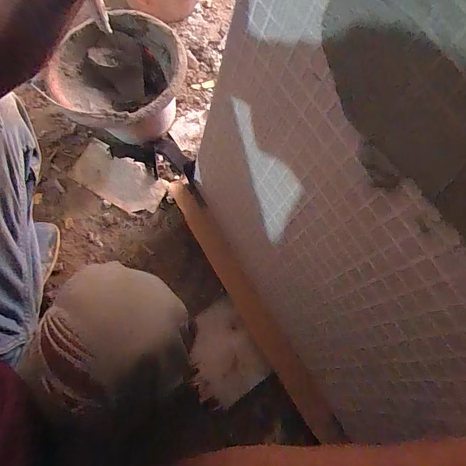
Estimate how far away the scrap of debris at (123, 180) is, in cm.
76.6
